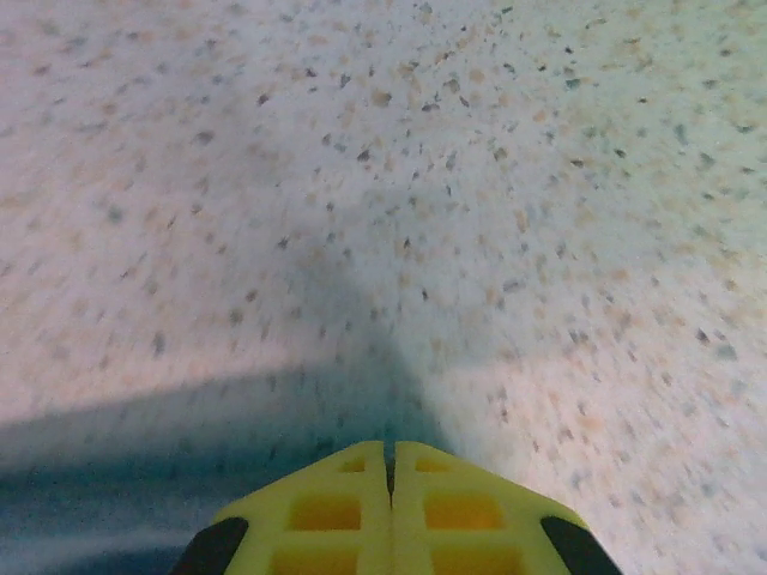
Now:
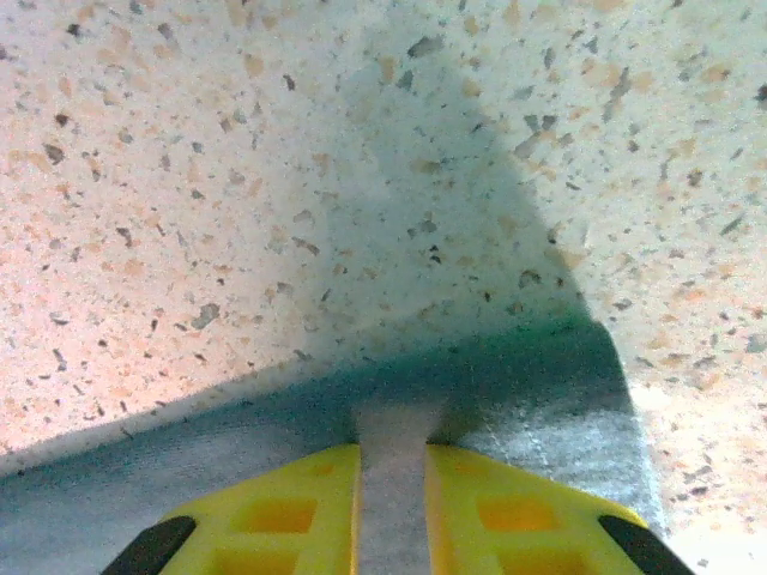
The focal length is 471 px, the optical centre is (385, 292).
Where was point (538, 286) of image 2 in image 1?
[571, 441]
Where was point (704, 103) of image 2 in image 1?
[670, 336]
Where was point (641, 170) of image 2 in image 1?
[637, 371]
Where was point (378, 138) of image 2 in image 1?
[477, 335]
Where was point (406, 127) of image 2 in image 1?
[497, 330]
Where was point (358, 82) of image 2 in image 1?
[471, 300]
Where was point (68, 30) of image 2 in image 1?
[279, 243]
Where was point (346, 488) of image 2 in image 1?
on the gripper
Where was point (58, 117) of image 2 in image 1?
[249, 294]
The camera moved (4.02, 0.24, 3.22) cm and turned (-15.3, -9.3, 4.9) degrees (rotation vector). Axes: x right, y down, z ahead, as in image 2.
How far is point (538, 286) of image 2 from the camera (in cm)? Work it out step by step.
In image 1: (571, 441)
Lens distortion: small
With the camera's turn undone = (571, 441) rotated by (15.3, 9.3, -4.9) degrees = (663, 297)
Parallax in x = 663 - 538 = 125 px
Pixels from centre = 663 - 385 = 278 px
Depth = (focal length * move right - pixels from centre * move ahead) / parallax = (471 * 4.02 - 278 * 3.22) / 125 = (1893.42 - 895.16) / 125 = 998.26 / 125 = 8.0 cm
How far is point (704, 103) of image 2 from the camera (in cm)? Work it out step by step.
In image 1: (670, 336)
Lens distortion: small
With the camera's turn undone = (670, 336) rotated by (15.3, 9.3, -4.9) degrees = (792, 175)
Parallax in x = 792 - 704 = 88 px
Pixels from centre = 792 - 385 = 407 px
Depth = (focal length * move right - pixels from centre * move ahead) / parallax = (471 * 4.02 - 407 * 3.22) / 88 = (1893.42 - 1310.54) / 88 = 582.88 / 88 = 6.6 cm
